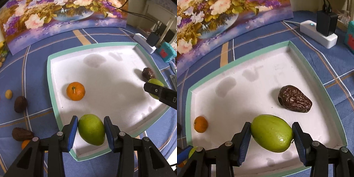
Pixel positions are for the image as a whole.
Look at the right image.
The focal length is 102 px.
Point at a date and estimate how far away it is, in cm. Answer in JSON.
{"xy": [294, 99], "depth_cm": 14.7}
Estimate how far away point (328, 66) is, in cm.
18.9
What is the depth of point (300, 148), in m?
0.078
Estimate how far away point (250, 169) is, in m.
0.143
